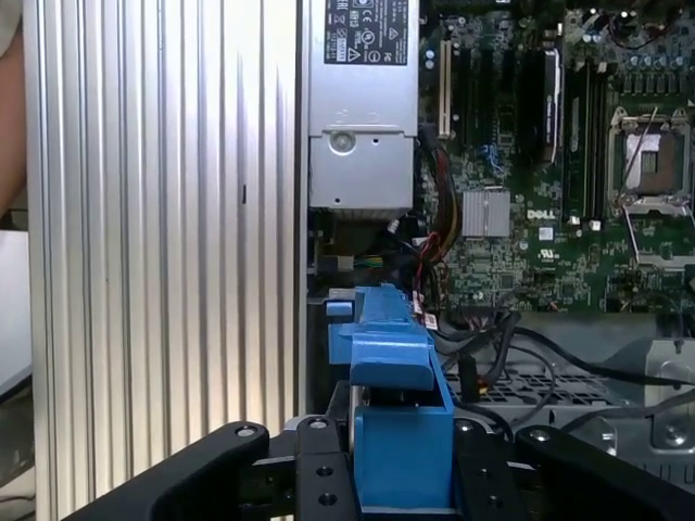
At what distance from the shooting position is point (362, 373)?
0.107m

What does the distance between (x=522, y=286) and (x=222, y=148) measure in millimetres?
322

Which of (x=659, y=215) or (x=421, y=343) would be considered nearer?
(x=421, y=343)

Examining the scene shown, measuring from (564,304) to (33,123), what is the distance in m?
0.554

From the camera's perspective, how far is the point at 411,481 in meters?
0.103

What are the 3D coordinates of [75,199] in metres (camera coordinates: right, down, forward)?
(-0.269, -0.067, 0.423)

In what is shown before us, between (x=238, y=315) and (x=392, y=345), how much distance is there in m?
0.341

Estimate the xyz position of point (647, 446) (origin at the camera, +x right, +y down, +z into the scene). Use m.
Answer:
(0.236, 0.141, 0.333)

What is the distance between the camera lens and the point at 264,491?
105mm

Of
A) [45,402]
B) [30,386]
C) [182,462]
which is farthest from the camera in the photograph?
[30,386]

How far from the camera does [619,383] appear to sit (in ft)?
1.162

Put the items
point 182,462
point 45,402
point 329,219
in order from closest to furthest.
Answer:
point 182,462
point 329,219
point 45,402

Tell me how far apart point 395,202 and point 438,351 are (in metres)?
0.212

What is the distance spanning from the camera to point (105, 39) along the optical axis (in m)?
0.420

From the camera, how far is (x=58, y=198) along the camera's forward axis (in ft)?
1.390

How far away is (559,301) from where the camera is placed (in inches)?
16.22

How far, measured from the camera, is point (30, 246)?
42.7cm

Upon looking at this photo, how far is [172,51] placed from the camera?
42.0 cm

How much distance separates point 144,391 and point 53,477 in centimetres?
13.1

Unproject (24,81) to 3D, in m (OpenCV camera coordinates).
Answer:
(-0.349, -0.200, 0.460)

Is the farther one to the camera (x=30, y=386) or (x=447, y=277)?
(x=30, y=386)

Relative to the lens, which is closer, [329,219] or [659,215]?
[329,219]

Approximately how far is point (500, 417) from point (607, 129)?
0.285 metres
